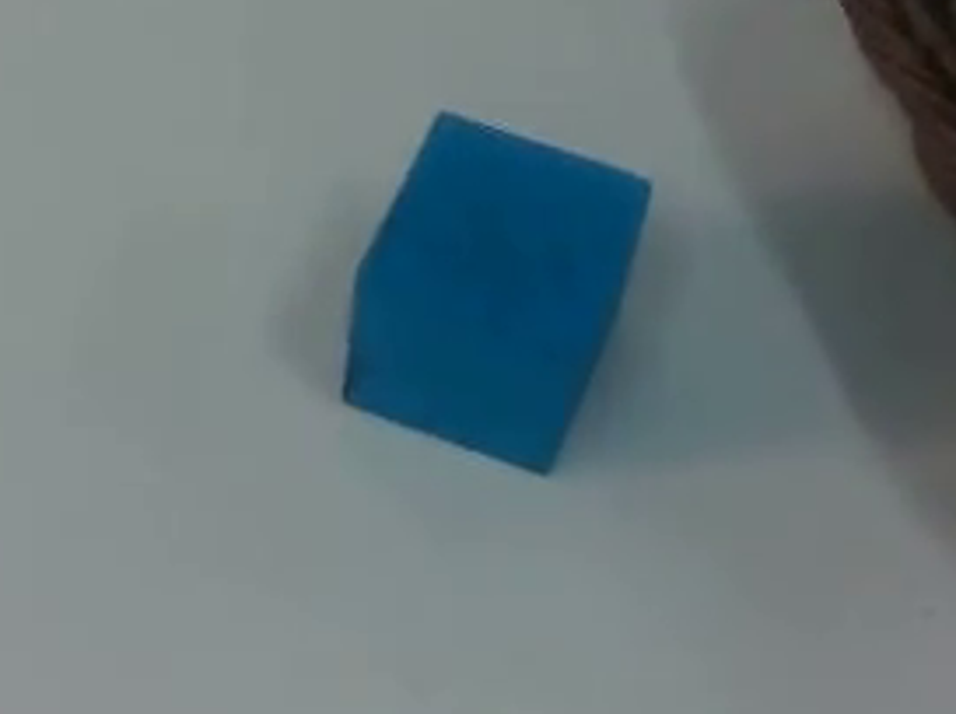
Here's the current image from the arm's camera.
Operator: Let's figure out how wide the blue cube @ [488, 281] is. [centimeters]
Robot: about 5.1 centimeters
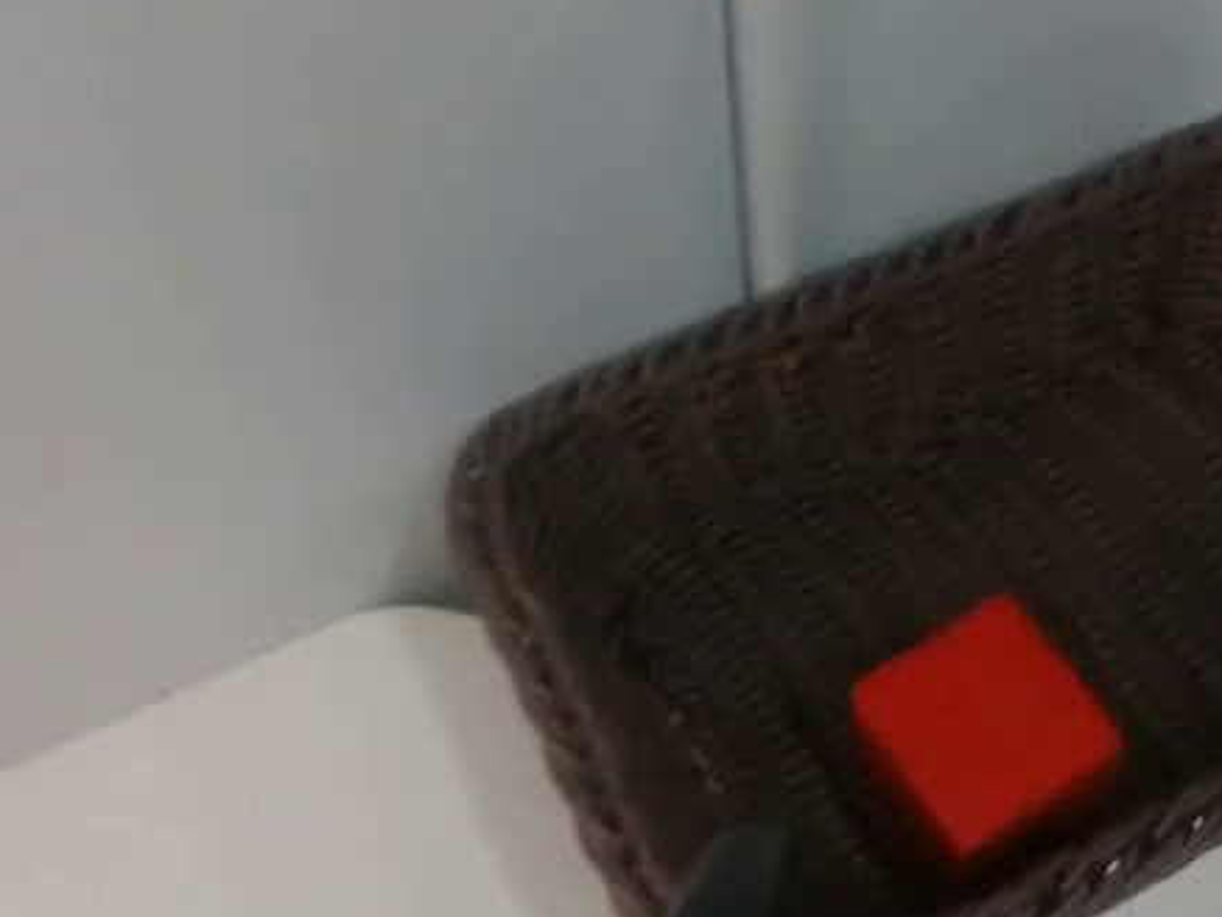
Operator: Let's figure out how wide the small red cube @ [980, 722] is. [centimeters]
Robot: about 5.3 centimeters
